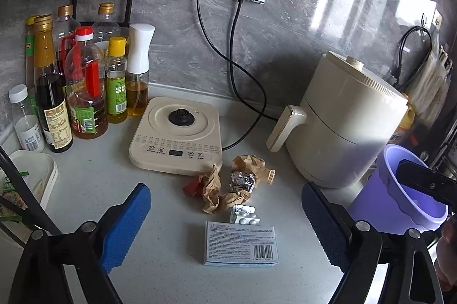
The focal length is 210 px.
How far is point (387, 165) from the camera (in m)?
0.242
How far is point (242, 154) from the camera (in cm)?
43.6
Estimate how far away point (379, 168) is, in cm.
25.9
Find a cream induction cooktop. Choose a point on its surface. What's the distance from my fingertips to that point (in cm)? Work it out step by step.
Where the fingertips would meet: at (224, 182), depth ~ 13.1 cm
Cream induction cooktop: at (177, 137), depth ~ 38.8 cm
Ahead = object depth - fingertip depth = 38.8 - 13.1 = 25.7 cm
Right of the fingertips ~ -8.9 cm
Down from the fingertips ~ -1.9 cm
Straight-line distance = sqrt(ahead**2 + right**2 + down**2) = sqrt(25.7**2 + (-8.9)**2 + (-1.9)**2) = 27.3 cm
